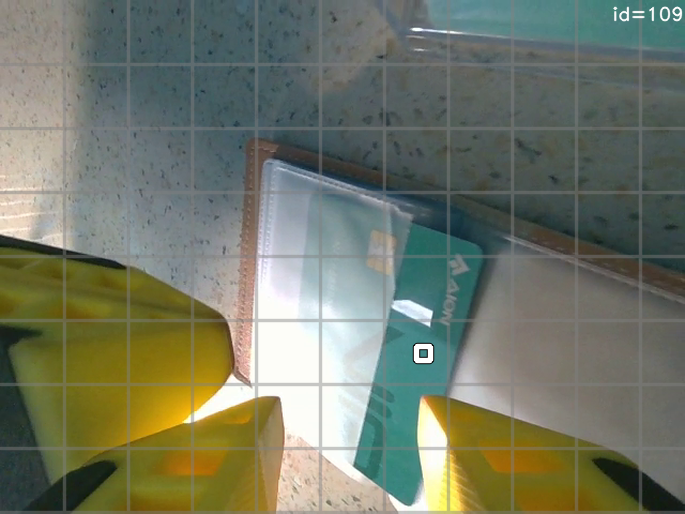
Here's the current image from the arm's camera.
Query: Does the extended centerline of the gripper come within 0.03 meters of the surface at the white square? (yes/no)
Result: yes
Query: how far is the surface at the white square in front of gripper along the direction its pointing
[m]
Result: 0.020 meters
